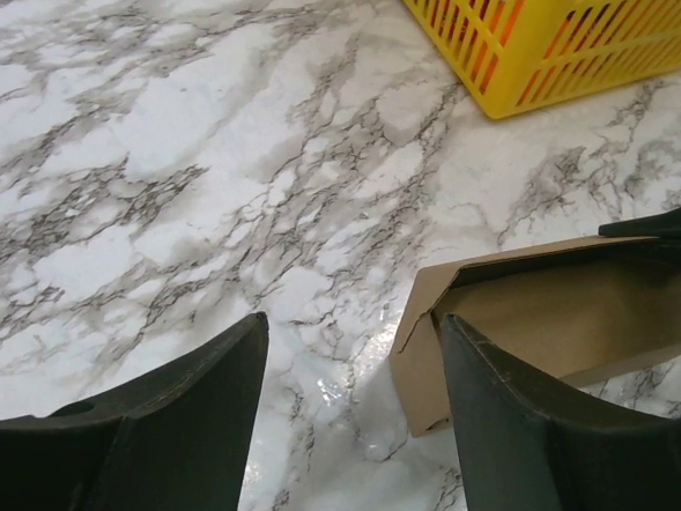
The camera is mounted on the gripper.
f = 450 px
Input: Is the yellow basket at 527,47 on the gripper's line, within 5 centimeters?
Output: no
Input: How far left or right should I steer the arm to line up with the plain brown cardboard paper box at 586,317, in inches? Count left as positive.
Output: -4.1
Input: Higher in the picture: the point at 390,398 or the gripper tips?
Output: the gripper tips
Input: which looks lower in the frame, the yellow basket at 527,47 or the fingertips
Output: the fingertips
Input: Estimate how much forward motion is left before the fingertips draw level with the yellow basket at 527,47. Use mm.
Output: 229
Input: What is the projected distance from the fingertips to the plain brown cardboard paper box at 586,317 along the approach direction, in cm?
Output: 3.3
